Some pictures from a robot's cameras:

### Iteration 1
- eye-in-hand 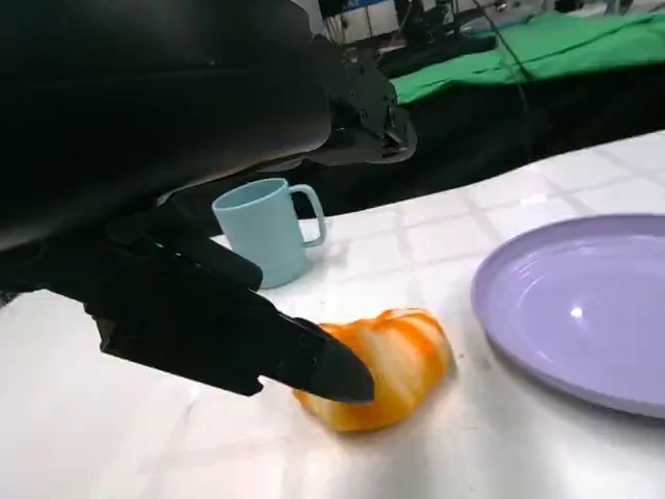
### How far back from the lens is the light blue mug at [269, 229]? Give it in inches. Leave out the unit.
15.5

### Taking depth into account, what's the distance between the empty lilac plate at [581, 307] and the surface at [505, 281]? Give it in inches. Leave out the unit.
2.1


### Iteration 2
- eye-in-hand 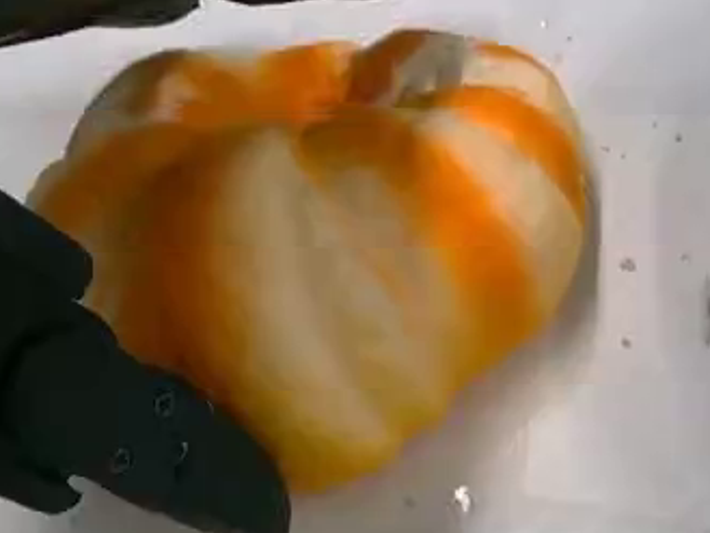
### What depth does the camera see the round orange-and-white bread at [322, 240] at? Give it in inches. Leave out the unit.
5.1

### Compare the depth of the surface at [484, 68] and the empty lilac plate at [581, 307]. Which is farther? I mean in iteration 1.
surface at [484, 68]


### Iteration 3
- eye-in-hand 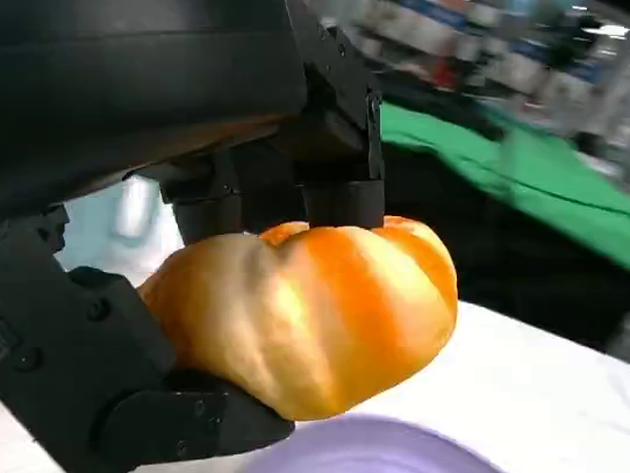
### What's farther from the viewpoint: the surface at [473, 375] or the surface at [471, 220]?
surface at [471, 220]

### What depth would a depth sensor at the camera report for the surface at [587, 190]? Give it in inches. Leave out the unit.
30.0


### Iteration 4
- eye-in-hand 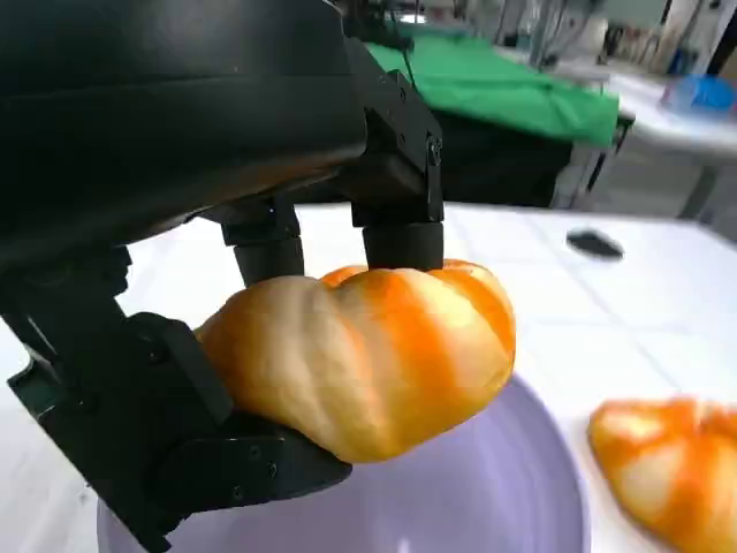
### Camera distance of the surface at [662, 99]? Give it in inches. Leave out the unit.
38.2

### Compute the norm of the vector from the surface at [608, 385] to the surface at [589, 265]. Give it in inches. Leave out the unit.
6.9

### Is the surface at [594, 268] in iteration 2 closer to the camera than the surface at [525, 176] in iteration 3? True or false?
True

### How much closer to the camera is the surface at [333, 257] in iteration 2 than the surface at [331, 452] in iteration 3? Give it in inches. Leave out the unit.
4.3

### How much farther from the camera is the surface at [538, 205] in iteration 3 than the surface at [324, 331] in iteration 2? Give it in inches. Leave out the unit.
20.6

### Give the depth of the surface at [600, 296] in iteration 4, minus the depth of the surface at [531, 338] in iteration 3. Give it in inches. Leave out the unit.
-3.1

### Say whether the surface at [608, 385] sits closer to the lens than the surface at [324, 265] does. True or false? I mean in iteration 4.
True

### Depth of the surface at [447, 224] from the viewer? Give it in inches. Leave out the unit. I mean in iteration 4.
18.6

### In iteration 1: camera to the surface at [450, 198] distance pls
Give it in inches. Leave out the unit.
20.4

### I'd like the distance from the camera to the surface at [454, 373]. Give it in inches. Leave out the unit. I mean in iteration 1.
10.5

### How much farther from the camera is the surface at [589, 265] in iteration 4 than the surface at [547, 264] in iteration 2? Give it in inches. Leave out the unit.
11.5

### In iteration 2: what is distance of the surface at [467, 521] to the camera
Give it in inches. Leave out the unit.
5.7

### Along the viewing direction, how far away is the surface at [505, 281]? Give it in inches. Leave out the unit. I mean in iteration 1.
12.4

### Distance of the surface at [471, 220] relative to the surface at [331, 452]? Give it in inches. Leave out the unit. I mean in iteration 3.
19.2

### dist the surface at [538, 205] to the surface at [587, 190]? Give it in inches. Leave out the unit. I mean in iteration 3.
7.1

